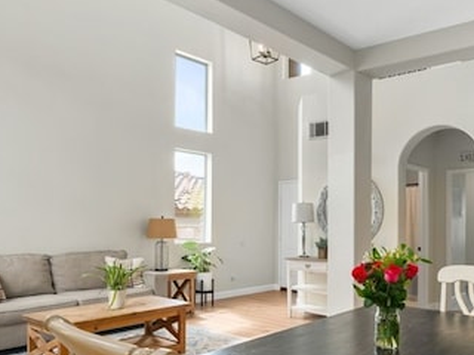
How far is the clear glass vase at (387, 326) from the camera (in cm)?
177.0
